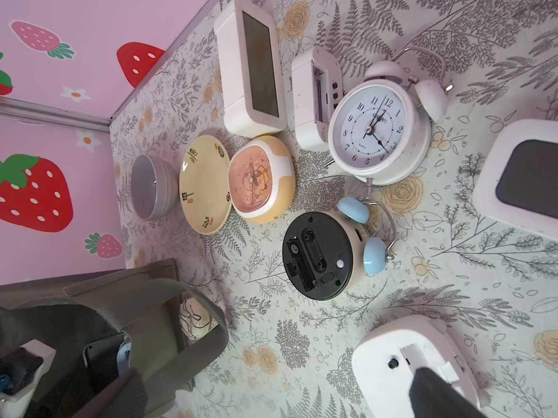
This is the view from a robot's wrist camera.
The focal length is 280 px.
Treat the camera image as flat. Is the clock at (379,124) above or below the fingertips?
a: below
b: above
b
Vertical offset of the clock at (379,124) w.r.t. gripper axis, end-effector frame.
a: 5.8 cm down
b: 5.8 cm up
b
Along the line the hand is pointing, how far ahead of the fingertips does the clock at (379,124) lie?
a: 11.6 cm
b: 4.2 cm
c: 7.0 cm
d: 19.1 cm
d
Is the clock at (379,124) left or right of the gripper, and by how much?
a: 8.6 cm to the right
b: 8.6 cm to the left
a
